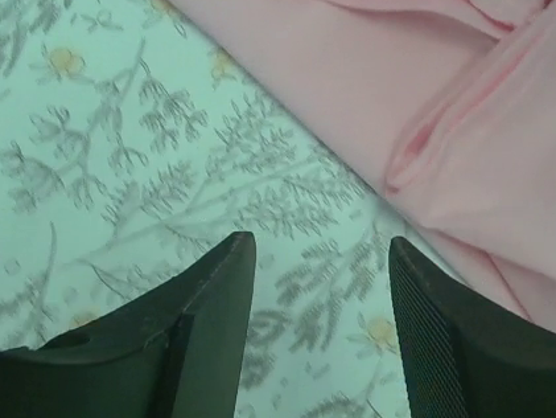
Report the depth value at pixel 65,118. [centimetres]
25.6

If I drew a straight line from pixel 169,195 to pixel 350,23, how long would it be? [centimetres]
12.2

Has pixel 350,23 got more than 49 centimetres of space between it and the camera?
No

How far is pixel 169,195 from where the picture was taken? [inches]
9.8

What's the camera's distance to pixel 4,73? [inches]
10.2

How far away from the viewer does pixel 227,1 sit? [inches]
10.0

